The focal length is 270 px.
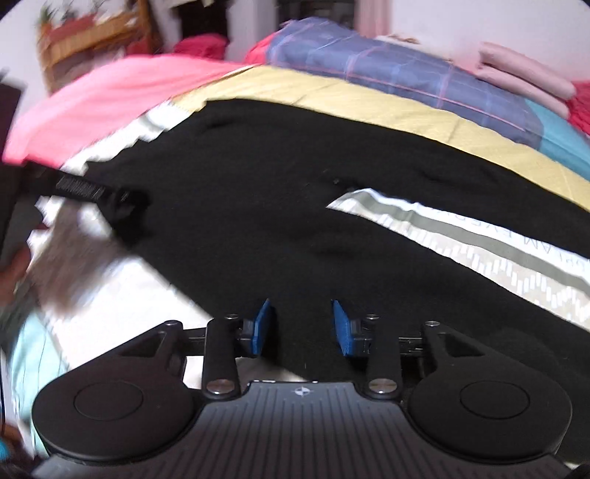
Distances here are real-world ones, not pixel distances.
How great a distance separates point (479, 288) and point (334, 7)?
2120 mm

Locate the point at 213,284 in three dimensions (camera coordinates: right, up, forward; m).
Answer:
(-0.059, -0.030, 0.179)

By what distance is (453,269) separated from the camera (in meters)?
0.167

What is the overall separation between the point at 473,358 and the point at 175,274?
0.607 feet

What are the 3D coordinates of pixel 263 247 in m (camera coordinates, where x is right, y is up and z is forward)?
(-0.028, -0.006, 0.203)

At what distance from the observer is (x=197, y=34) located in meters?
1.630

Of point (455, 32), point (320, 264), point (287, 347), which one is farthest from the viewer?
point (455, 32)

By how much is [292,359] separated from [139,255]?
14.9cm

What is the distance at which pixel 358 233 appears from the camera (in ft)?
0.660

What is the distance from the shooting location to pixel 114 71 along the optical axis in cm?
49.3

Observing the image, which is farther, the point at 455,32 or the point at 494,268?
the point at 455,32

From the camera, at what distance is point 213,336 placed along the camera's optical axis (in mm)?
82

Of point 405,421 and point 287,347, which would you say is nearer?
point 405,421

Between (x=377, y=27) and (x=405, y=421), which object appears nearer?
(x=405, y=421)

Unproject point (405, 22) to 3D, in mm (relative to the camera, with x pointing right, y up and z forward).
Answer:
(570, 1193, 1082)

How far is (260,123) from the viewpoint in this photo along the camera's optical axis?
364 mm

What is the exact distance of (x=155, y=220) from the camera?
0.220m

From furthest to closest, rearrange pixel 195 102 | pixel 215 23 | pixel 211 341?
pixel 215 23 → pixel 195 102 → pixel 211 341

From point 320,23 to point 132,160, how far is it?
1273mm

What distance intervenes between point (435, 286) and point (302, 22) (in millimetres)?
1376

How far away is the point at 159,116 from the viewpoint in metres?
0.423

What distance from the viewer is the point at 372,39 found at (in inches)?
41.79

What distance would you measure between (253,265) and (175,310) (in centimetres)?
6.3
